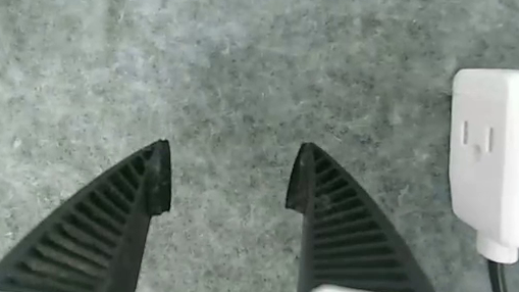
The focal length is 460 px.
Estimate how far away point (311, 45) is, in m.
0.152
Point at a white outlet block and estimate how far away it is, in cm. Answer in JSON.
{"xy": [489, 155], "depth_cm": 13.3}
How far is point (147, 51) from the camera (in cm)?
15.0
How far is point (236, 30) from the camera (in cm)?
15.1
